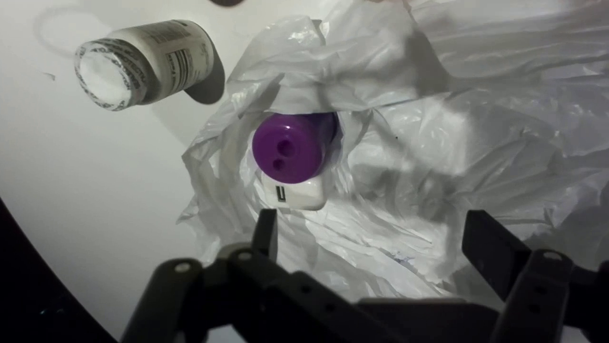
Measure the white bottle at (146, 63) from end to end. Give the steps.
Real span ≈ 8.9 cm
Edge pixels: (79, 79), (212, 48)
Span in pixels = √((212 - 79)² + (79 - 48)²) = 137 px
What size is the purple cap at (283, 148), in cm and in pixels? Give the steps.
Real span ≈ 4.7 cm
Edge pixels: (252, 148), (327, 148)
Span in pixels = 327 - 252 = 75 px
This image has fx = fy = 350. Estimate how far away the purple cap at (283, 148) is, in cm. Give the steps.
Distance = focal length · real span / span in pixels = 350 · 4.7 / 75 = 21.9 cm
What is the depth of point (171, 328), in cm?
8.3
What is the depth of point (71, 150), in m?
0.38
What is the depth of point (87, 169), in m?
0.39
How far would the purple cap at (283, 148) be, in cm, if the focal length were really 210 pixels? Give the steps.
Distance = focal length · real span / span in pixels = 210 · 4.7 / 75 = 13.2 cm
